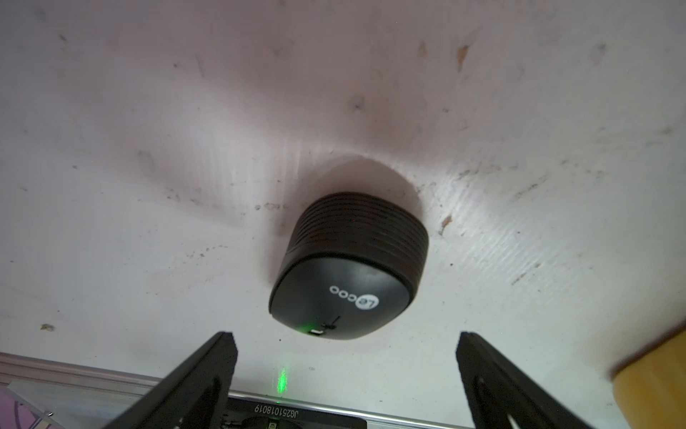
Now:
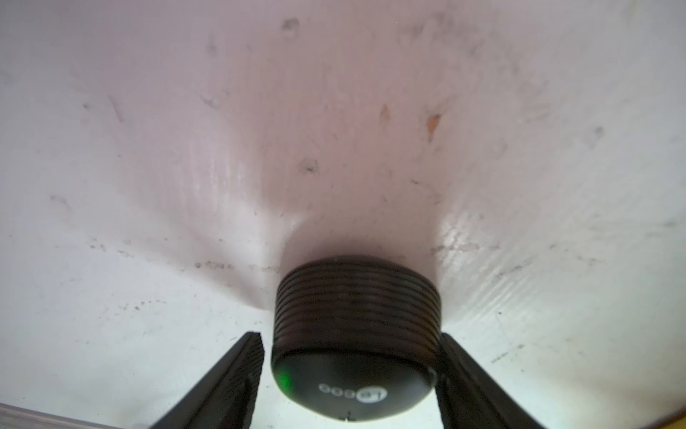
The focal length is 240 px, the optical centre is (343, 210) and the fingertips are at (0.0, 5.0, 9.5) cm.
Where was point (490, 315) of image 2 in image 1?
[510, 235]
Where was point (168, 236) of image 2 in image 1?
[234, 181]
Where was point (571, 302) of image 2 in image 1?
[582, 216]
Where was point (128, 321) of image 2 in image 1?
[193, 269]
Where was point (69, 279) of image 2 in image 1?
[147, 230]
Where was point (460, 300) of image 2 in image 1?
[484, 223]
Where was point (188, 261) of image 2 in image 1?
[249, 205]
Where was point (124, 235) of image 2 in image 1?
[196, 183]
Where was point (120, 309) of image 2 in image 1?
[188, 257]
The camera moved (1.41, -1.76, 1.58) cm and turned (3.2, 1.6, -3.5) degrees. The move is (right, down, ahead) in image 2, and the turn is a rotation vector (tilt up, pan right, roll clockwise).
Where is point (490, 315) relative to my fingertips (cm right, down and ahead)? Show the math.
In image 1: (510, 235)
Lens distortion: small
With the camera's turn undone = (510, 235) rotated by (-3.2, -1.6, 3.5) degrees = (499, 258)
Shift in y = 258 - 315 = -57 px
Pixels from centre = 258 - 210 = 48 px
Depth = (focal length * move down - pixels from centre * move ahead) / shift = (240 * (-1.76) - 48 * 1.58) / (-57) = (-422.4 - 75.84) / (-57) = -498.24 / (-57) = 8.7 cm
Right of the camera ≈ 5.4 cm
Down from the camera ≈ 3.6 cm
Offset = (right, down, depth) - fingertips = (5.4, 3.6, 8.7) - (0.0, 5.0, 9.5) = (5.4, -1.4, -0.8) cm
Between the fingers? no
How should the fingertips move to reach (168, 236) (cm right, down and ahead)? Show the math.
In image 1: (234, 181)
Lens distortion: small
With the camera's turn undone = (234, 181) rotated by (-3.2, -1.6, 3.5) degrees = (228, 187)
Shift in x = 228 - 168 = 60 px
Pixels from centre = 228 - 343 = -115 px
Depth = (focal length * move right - pixels from centre * move ahead) / shift = (240 * 1.41 - (-115) * 1.58) / 60 = (338.4 - (-181.7)) / 60 = 520.1 / 60 = 8.7 cm
Right of the camera = (x - centre x) * depth / focal length = (168 - 343) * 8.7 / 240 = -6.3 cm
Down from the camera = (y - centre y) * depth / focal length = (236 - 210) * 8.7 / 240 = 0.9 cm
Offset = (right, down, depth) - fingertips = (-6.3, 0.9, 8.7) - (0.0, 5.0, 9.5) = (-6.3, -4.1, -0.8) cm
Between the fingers? no
